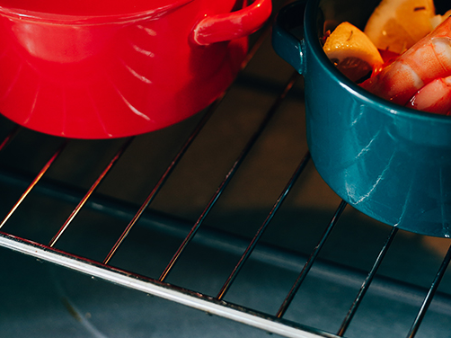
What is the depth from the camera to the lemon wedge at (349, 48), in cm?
81.5
